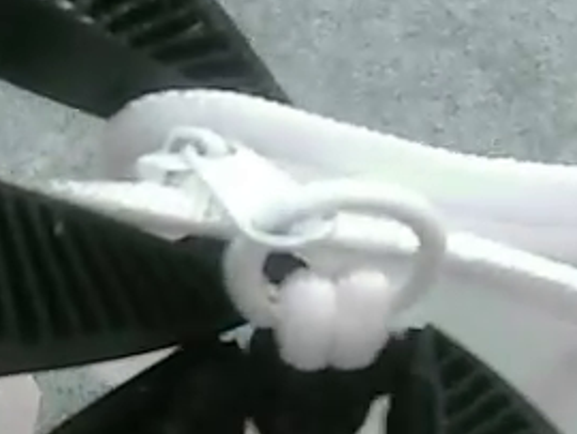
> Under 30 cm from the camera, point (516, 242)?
Yes.
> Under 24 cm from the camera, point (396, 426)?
Yes.
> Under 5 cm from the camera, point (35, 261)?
No.
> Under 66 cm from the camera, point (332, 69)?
Yes.
